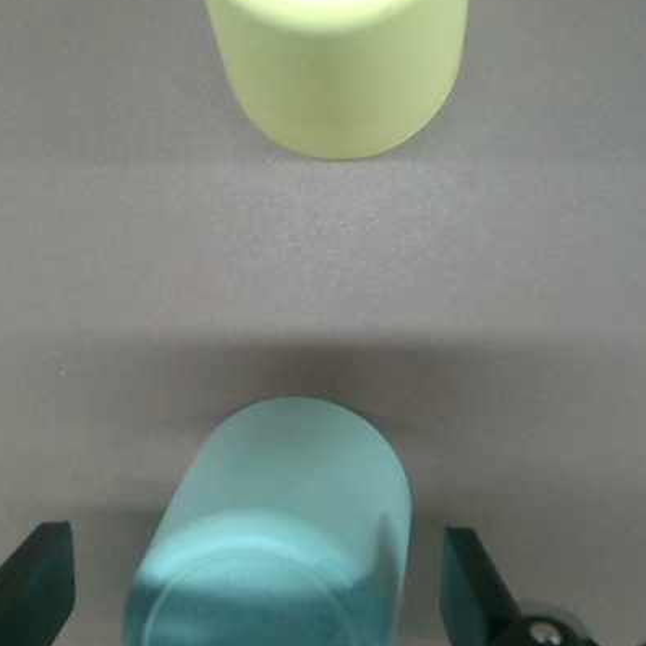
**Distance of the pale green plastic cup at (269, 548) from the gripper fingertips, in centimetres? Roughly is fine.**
4 cm.

